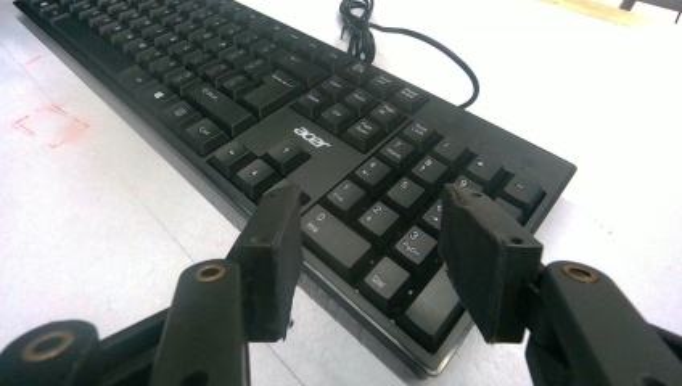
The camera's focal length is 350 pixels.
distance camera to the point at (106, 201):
7.1 inches
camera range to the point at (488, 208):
3.3 inches
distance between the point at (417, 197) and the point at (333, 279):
2.1 inches
